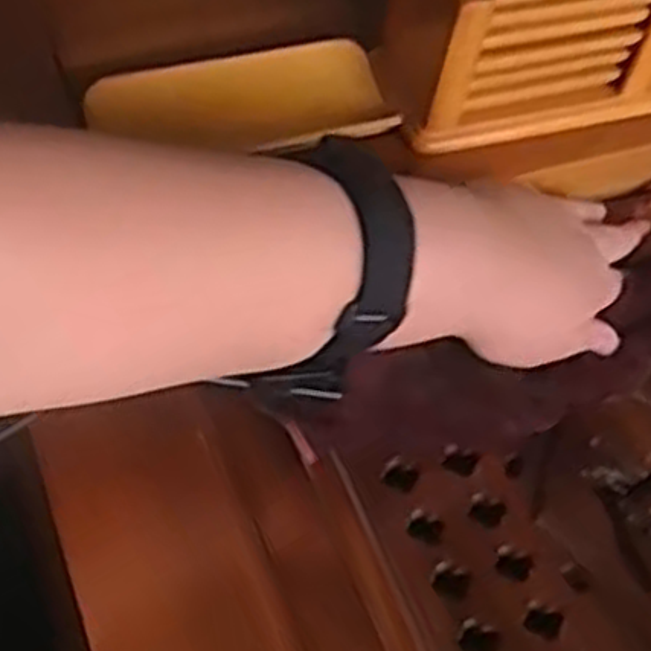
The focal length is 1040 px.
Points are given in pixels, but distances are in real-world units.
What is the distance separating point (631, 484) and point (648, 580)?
4.7 cm

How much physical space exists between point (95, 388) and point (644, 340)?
0.281 m

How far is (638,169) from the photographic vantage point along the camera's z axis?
0.589m

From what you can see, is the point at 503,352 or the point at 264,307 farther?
the point at 503,352

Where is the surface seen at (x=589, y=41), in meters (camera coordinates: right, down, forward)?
(0.123, -0.133, 0.546)

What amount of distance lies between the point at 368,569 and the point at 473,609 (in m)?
0.046

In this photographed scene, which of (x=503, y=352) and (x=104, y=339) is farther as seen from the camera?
(x=503, y=352)

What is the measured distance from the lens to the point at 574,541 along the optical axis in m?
0.464

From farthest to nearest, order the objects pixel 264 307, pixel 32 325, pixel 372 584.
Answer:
pixel 372 584 → pixel 264 307 → pixel 32 325

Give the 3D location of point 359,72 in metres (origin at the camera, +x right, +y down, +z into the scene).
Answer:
(0.015, -0.126, 0.559)

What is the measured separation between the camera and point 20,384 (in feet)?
1.055

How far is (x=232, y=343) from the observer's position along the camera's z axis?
0.357m

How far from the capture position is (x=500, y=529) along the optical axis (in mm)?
462

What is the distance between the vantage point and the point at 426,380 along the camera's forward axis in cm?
49.6

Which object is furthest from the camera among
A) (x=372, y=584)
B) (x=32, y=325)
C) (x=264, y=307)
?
(x=372, y=584)

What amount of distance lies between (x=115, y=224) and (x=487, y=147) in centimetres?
29.3

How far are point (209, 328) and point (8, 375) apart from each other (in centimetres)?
6.8

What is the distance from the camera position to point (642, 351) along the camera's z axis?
20.16 inches

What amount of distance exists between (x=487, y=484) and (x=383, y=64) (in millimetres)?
231

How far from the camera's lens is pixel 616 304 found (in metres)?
0.514

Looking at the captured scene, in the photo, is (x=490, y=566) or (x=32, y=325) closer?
(x=32, y=325)

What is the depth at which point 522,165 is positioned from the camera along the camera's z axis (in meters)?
0.569

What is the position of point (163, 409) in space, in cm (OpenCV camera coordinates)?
(-6.8, 3.5, 43.1)
